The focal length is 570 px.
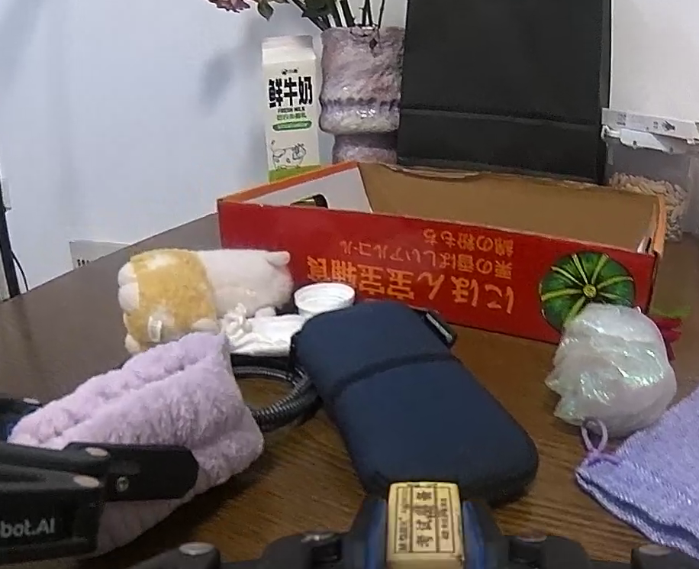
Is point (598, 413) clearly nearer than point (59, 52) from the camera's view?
Yes

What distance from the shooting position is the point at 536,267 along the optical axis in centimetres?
32.8

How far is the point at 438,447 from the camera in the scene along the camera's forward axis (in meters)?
0.206

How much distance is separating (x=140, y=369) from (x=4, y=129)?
63.07 inches

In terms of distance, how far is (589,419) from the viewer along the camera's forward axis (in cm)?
23.6

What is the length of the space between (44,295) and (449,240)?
0.384 m

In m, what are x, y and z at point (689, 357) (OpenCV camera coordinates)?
(0.220, 0.042, 0.320)

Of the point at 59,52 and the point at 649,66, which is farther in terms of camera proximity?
the point at 59,52

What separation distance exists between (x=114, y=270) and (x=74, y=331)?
0.147 meters

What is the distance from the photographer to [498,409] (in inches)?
8.93

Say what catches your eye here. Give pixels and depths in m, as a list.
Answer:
- small cream tile (425, 533): 0.110 m

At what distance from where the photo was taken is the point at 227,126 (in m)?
0.991

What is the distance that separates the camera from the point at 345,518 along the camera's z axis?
0.680 feet

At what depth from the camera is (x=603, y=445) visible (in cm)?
22.1

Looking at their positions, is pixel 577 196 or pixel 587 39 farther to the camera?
pixel 587 39

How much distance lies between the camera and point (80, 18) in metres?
1.112

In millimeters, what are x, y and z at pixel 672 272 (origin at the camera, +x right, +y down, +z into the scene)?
(306, -21, 482)

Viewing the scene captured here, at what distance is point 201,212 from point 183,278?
2.597 feet
